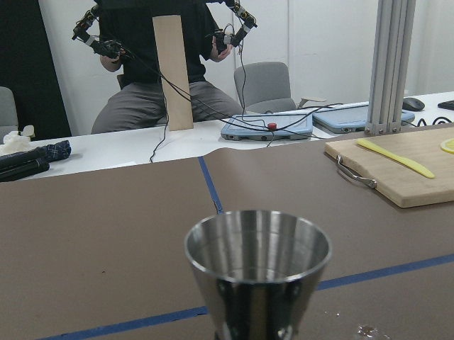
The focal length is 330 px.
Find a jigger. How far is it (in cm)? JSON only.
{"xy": [257, 261], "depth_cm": 22.4}
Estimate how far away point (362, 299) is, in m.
0.297
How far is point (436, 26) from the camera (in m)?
2.297
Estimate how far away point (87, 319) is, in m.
0.298
